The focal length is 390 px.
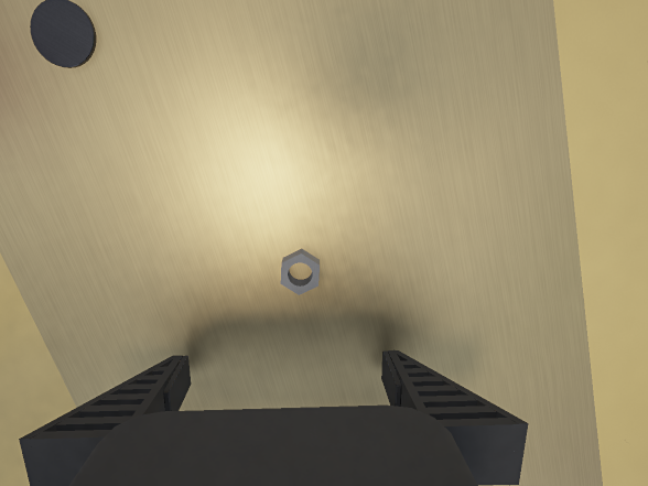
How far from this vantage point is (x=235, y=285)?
0.570 feet

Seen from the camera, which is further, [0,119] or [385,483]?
[0,119]

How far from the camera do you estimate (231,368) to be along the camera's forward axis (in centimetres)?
18.4

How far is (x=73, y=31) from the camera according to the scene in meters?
0.146

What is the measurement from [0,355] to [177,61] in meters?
0.158

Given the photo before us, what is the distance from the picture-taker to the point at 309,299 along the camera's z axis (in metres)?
0.176

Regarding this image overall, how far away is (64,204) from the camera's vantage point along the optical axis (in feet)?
0.534

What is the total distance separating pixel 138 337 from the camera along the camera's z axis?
178 mm

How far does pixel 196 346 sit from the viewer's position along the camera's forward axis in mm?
180

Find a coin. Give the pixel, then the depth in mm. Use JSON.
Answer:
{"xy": [63, 33], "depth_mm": 146}

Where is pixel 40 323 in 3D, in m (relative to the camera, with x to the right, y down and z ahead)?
(-0.130, 0.037, 0.175)

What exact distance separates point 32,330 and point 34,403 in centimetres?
4.0

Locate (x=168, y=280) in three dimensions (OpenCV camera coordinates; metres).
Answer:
(-0.069, 0.017, 0.172)

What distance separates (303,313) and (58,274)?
0.359 feet

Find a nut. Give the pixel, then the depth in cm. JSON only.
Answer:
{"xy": [297, 282], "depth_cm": 16.9}

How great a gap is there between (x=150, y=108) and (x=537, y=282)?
0.180 m

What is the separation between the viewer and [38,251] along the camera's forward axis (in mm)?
167

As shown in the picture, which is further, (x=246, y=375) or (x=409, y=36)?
(x=246, y=375)

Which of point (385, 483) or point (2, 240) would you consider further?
point (2, 240)
